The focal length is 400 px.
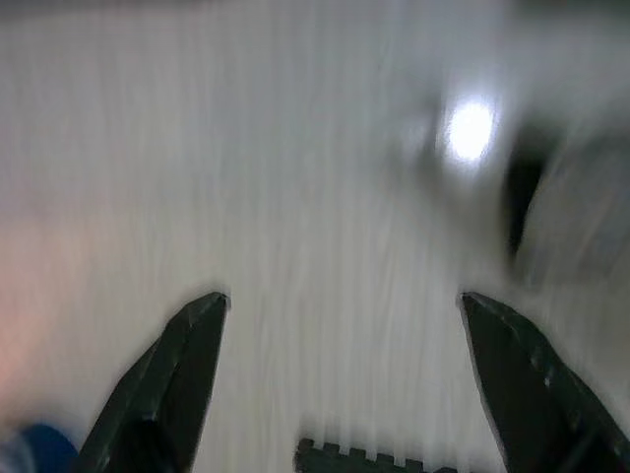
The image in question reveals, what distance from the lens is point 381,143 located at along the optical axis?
554 millimetres

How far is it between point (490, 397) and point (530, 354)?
0.080ft

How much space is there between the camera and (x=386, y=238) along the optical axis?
57.8 cm

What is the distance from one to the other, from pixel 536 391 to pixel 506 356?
1.3 cm

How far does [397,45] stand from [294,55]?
14.2cm

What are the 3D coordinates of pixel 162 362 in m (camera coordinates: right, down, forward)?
(-0.029, 0.024, 0.075)

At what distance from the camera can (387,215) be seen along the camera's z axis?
57.1 cm

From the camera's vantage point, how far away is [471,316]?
4.27 inches

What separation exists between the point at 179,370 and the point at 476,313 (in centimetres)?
7.3

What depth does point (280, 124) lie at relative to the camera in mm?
589

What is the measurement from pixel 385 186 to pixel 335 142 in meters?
0.095

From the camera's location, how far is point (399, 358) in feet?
1.991

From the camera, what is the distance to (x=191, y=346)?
0.083 m

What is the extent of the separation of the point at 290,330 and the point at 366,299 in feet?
0.463

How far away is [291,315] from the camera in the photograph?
0.649 m

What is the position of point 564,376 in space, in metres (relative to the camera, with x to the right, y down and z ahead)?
(0.045, 0.026, 0.073)

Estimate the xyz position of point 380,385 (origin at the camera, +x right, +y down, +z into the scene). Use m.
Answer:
(0.097, 0.237, 0.626)

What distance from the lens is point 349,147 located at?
0.566m
